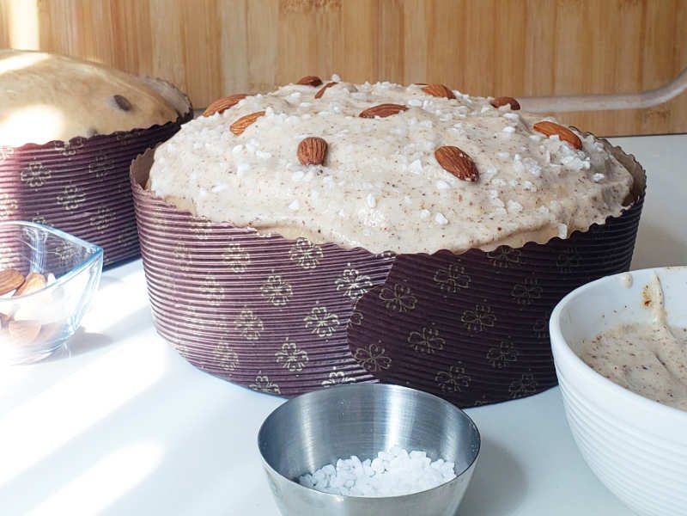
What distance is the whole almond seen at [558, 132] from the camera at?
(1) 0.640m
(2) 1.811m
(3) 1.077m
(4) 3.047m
(1)
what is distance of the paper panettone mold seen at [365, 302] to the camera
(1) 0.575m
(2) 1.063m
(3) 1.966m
(1)
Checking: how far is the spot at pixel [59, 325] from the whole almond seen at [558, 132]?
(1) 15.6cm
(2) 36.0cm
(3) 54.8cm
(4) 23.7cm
(4)
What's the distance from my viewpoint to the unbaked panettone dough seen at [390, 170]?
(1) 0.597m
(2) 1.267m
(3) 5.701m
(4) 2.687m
(1)
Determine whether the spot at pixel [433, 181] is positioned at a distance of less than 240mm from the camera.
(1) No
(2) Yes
(1)
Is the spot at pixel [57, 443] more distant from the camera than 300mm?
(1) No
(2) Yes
(2)
